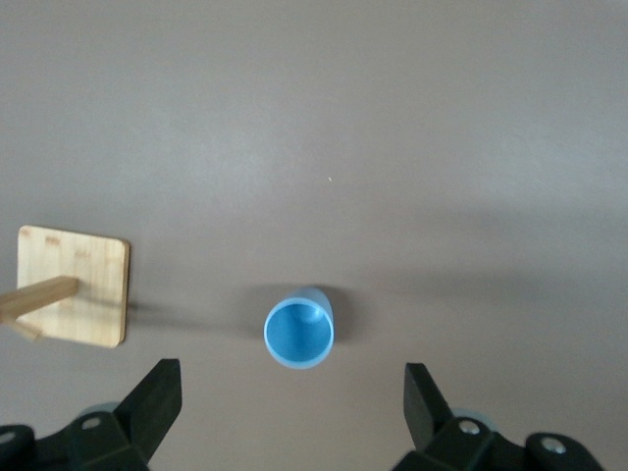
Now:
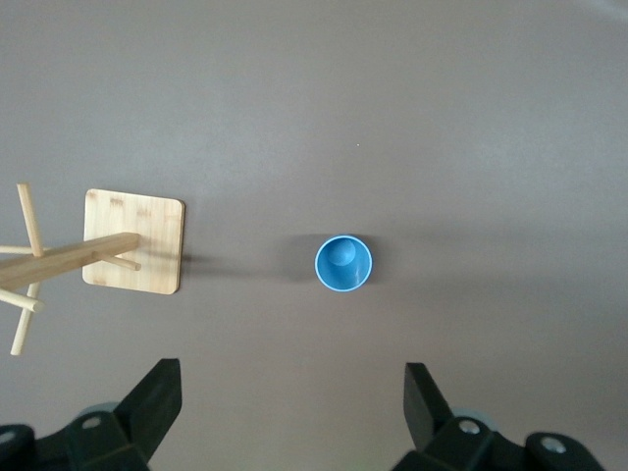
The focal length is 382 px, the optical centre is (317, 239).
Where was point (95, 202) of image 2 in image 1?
[29, 241]
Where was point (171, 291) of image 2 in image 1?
[114, 343]
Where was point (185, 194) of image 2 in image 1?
[130, 234]
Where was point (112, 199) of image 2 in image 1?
[47, 238]
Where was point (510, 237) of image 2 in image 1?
[517, 294]
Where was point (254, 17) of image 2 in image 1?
[206, 26]
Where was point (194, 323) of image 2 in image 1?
hidden
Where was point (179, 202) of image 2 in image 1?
[121, 243]
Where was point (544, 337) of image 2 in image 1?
[557, 414]
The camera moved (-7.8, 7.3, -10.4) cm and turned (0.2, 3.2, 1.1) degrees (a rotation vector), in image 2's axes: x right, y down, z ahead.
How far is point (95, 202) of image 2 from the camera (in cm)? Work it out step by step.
In image 1: (29, 241)
Lens distortion: small
Without the rotation = (29, 241) rotated by (-0.2, -3.2, -1.1) degrees = (-6, 248)
Shift in x = -6 − 95 = -101 px
Pixels from centre = -6 − 317 = -323 px
Depth = (focal length × move right − pixels from centre × move ahead) / shift = (382 × (-7.8) − (-323) × (-10.4)) / (-101) = (-2979.6 − 3359.2) / (-101) = -6338.8 / (-101) = 62.8 cm
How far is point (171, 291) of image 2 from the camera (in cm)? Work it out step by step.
In image 1: (114, 343)
Lens distortion: small
Without the rotation = (114, 343) rotated by (-0.2, -3.2, -1.1) degrees = (88, 352)
Shift in x = 88 − 171 = -83 px
Pixels from centre = 88 − 317 = -229 px
Depth = (focal length × move right − pixels from centre × move ahead) / shift = (382 × (-7.8) − (-229) × (-10.4)) / (-83) = (-2979.6 − 2381.6) / (-83) = -5361.2 / (-83) = 64.6 cm
